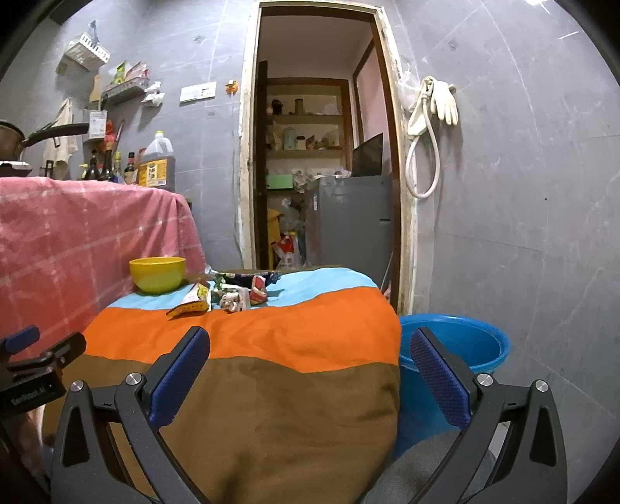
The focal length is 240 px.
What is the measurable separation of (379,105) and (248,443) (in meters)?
1.91

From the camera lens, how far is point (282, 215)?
1.92m

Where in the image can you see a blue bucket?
(453, 349)

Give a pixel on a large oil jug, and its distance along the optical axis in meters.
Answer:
(157, 165), 0.647 meters

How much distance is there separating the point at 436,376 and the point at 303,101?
8.324 ft

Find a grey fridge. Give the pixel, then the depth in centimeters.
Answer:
[351, 217], 133.4 centimeters

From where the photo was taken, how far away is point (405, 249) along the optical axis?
1.04 metres

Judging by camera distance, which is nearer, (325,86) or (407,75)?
(407,75)

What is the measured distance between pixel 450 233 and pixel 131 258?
109.6 cm

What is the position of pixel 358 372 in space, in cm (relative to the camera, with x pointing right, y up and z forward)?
(5.3, -12.0, 22.7)

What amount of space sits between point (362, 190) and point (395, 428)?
1289 mm

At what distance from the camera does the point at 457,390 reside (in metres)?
0.06

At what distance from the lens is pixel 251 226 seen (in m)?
0.95

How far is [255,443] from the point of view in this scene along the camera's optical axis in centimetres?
13.3

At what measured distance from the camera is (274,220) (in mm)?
1851

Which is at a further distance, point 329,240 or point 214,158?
point 329,240

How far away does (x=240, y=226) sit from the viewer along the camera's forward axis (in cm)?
92.5

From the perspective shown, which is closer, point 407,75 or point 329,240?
point 407,75

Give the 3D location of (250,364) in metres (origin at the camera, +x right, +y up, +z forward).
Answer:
(-0.055, -0.103, 0.212)

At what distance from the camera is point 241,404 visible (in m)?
0.16
